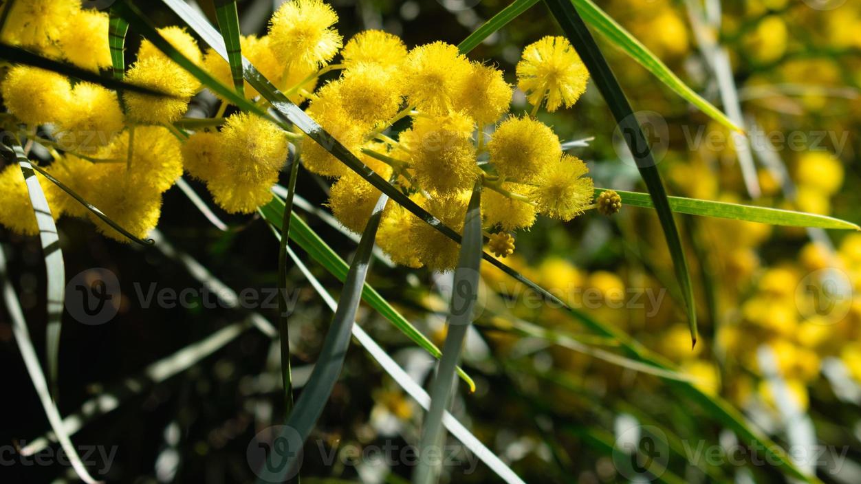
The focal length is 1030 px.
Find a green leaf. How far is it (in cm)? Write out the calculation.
Position in the image: (735, 211)
Edges: (597, 194), (858, 227)
Apparent size = √((858 − 597)² + (227 − 194)²) = 263 px
Physical size ≈ 4.6 cm
Distance = focal length × physical size / apparent size = 1030 × 4.6 / 263 = 18.0 cm
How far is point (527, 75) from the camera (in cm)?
18.9
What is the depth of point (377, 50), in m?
0.181
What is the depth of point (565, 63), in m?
0.184
